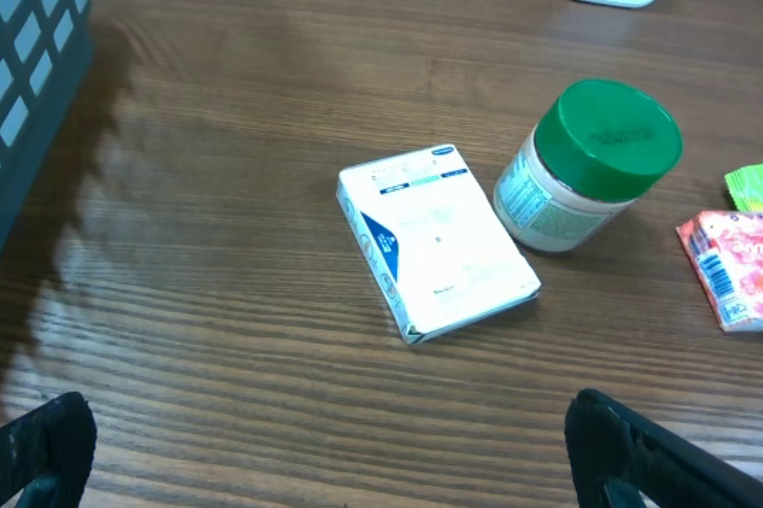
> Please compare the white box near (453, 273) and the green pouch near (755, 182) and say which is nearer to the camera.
Closer: the white box
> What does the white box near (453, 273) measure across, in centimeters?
Somewhere near 8.1 cm.
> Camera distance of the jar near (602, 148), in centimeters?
Approximately 22.6 cm.
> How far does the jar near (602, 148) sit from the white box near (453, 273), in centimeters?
Just about 9.6 cm.
